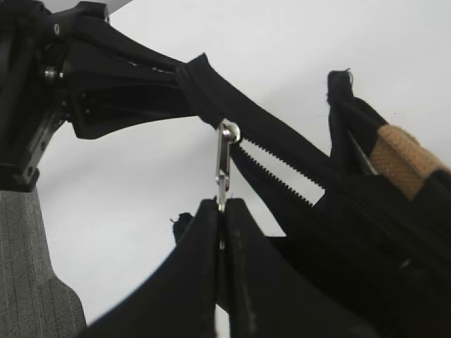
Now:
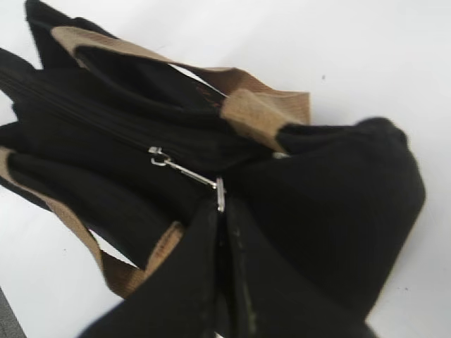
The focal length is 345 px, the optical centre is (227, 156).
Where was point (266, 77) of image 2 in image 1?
out of view
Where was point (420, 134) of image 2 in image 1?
out of view
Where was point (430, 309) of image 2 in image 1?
out of view
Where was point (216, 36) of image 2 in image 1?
[411, 124]
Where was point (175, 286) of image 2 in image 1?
on the gripper
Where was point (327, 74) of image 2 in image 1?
out of view
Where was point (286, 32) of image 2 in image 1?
out of view
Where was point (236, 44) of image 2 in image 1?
[438, 141]
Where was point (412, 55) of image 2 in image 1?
out of view
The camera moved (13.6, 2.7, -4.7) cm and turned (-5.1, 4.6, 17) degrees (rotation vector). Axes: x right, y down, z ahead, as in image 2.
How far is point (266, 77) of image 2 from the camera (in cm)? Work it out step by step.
Match in image 1: out of view, so can't triangulate
Estimated depth ≈ 34.2 cm
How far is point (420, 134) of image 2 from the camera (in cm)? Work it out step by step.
Match in image 1: out of view, so can't triangulate
Estimated depth ≈ 27.8 cm
